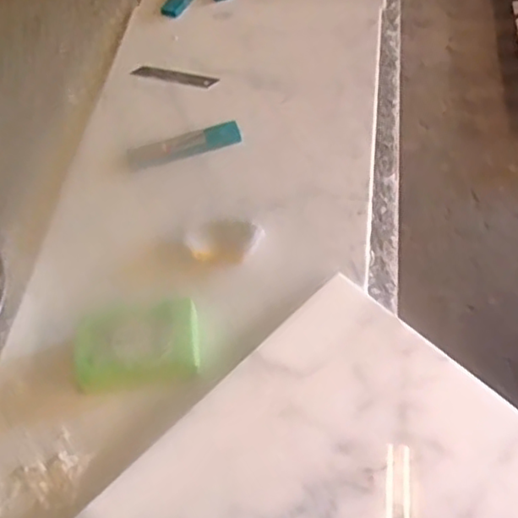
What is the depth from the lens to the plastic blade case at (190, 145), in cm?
64.7
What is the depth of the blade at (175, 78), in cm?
71.8
